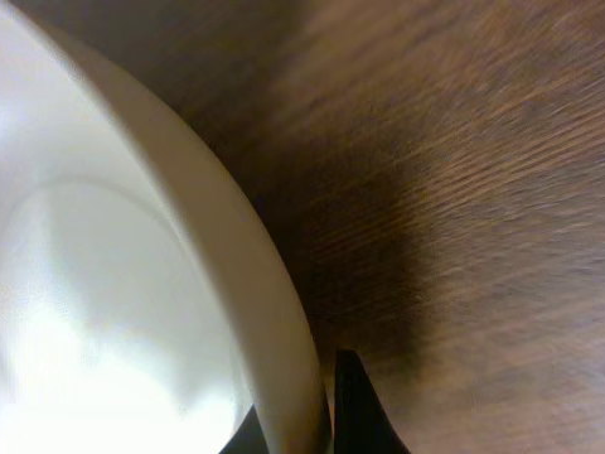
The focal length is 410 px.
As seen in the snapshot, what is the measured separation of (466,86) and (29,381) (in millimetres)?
175

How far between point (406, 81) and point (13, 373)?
17.1cm

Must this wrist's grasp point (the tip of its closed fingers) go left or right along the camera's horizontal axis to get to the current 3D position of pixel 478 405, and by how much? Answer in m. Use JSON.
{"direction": "right", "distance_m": 0.042}

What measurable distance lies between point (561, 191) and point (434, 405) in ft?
0.197

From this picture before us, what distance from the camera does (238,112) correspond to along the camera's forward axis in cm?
11.4

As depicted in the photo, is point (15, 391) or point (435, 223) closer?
point (435, 223)

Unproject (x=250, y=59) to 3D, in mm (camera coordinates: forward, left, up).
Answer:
(110, 14, 45)

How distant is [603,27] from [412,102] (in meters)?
0.039

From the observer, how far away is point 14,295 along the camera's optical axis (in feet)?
0.486

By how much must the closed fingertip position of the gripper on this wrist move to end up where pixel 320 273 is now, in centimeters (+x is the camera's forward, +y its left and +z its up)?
(1.6, -0.4, 2.2)

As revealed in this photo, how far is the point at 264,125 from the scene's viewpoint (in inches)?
4.38

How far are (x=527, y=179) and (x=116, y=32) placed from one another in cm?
12.4

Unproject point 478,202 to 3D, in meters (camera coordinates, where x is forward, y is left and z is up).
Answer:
(0.093, -0.040, 0.006)

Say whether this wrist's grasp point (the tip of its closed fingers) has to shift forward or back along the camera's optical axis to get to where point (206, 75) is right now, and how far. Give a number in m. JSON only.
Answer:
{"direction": "forward", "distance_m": 0.021}

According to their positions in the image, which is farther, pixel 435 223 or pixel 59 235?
pixel 59 235

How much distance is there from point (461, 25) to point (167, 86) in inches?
3.24

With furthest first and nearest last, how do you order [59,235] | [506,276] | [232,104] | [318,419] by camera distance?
[59,235], [232,104], [506,276], [318,419]

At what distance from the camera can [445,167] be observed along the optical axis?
0.095m

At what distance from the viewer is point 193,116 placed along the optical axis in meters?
0.119

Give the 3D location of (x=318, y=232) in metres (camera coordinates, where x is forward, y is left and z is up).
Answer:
(0.109, -0.004, -0.001)

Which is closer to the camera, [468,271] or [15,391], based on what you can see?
[468,271]

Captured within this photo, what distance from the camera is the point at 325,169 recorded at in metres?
0.106

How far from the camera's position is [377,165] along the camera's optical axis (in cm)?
10.1

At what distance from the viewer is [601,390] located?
8.9 cm

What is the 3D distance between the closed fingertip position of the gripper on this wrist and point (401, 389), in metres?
0.029

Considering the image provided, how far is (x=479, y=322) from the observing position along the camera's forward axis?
9.7cm

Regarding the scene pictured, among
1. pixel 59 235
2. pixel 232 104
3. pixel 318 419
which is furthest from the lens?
pixel 59 235
